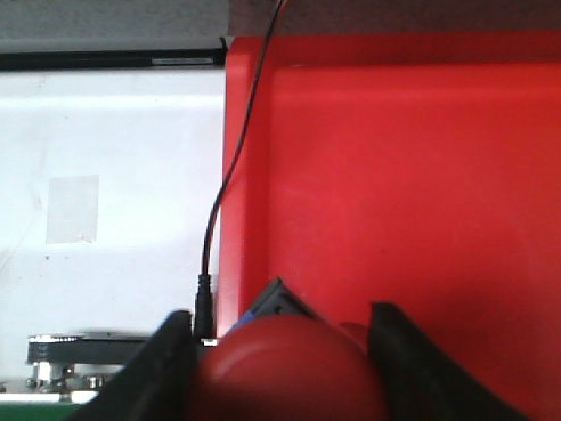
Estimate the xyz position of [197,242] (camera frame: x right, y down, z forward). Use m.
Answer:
(-0.048, 0.019, 0.328)

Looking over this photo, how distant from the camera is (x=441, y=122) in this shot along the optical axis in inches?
12.99

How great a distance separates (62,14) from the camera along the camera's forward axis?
0.273 meters

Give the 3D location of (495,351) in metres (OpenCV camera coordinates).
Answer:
(0.114, 0.075, 0.302)

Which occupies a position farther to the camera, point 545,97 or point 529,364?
point 545,97

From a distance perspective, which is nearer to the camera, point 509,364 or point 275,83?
point 509,364

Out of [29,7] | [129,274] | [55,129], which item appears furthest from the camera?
[55,129]

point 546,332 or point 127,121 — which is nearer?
point 546,332

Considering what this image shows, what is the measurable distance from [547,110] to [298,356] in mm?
294

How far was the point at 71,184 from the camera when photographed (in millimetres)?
340

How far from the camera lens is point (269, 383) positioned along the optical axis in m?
0.086

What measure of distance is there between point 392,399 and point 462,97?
0.274 m

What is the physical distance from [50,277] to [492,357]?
0.250 m

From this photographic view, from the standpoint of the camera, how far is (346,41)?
30.9 centimetres

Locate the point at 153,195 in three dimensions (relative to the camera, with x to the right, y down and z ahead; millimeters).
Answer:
(-76, -9, 335)

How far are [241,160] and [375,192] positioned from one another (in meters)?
0.081

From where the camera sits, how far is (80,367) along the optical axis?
264 mm

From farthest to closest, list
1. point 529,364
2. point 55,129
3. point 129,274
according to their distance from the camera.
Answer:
point 55,129, point 129,274, point 529,364

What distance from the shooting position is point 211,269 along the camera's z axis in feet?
1.038

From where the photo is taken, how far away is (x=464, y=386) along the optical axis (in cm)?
7.8

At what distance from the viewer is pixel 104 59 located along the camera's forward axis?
1.163 feet

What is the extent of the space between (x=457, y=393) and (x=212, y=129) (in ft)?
0.930

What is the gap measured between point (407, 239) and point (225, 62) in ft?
0.513
